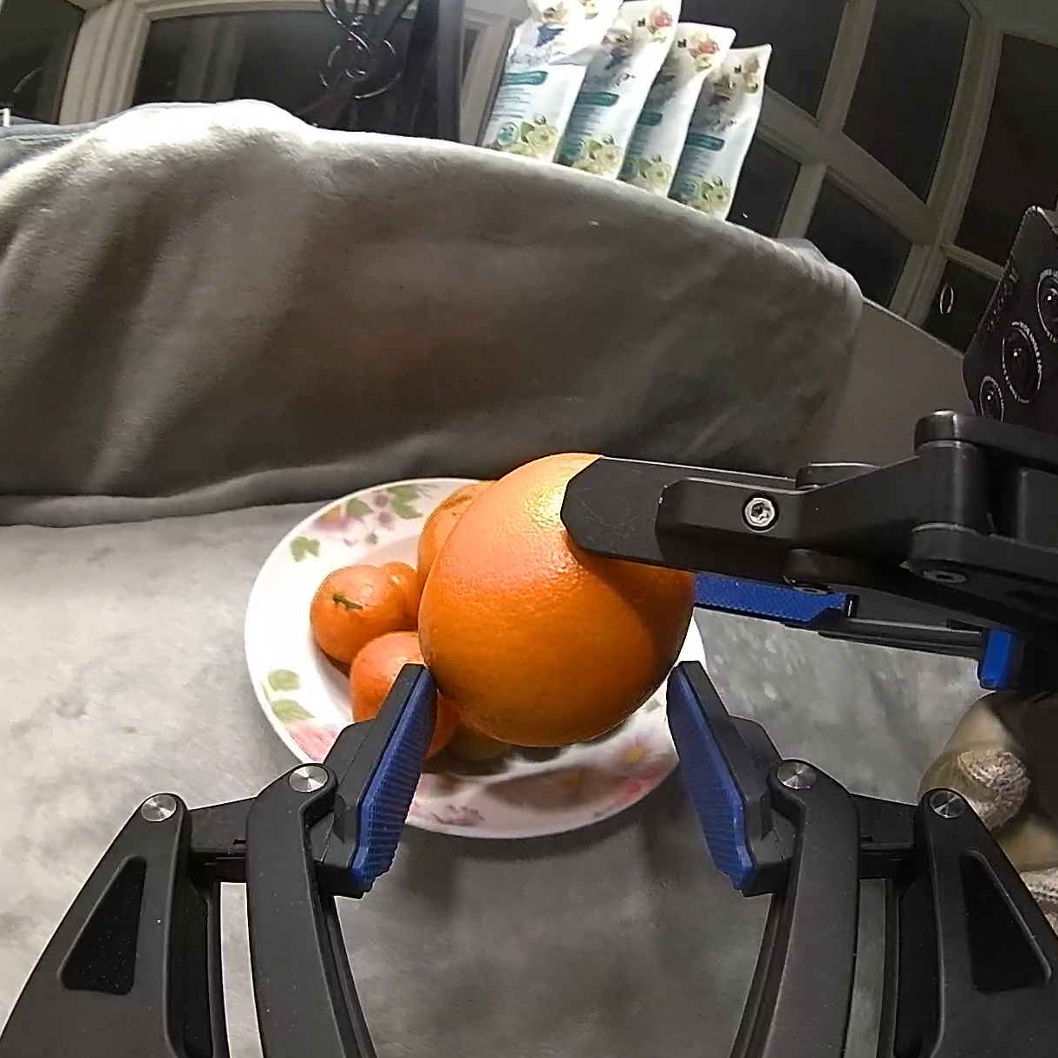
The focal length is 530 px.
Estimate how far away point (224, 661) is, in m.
0.181
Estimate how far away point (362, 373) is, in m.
0.252
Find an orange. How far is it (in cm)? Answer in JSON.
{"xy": [545, 642], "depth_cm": 10.3}
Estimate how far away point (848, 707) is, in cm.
23.6
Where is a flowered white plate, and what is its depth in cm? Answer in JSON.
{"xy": [574, 786], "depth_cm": 15.9}
